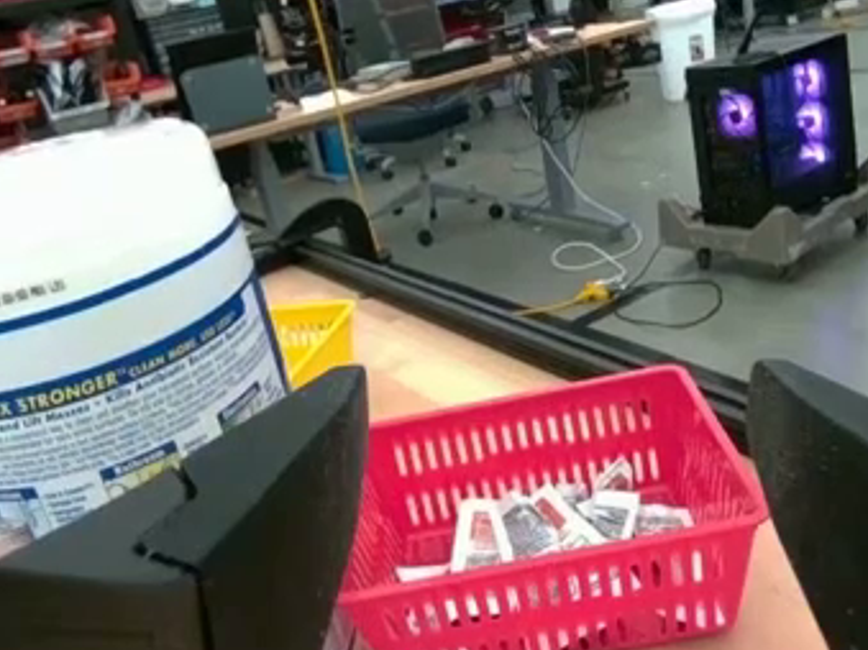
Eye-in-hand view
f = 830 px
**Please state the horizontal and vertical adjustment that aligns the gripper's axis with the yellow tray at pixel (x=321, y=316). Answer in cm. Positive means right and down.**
(-10.9, 17.1)

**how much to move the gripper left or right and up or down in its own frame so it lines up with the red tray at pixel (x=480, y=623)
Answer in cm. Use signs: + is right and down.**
(-0.8, 16.5)

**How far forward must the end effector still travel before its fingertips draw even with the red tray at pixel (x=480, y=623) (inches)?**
5.0

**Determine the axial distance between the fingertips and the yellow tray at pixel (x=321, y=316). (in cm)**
39.1

